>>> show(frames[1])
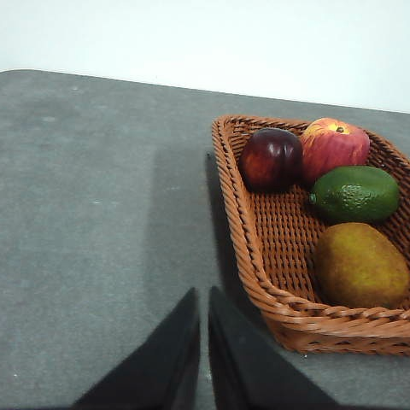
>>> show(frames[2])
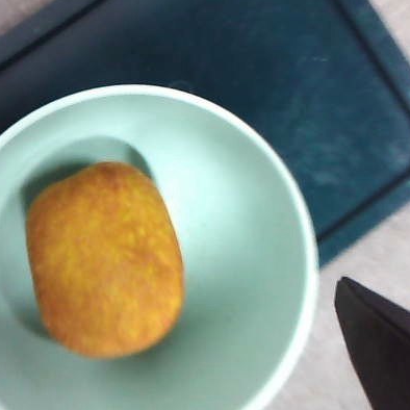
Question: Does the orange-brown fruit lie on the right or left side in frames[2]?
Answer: left

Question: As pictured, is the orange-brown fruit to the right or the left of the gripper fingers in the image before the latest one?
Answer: right

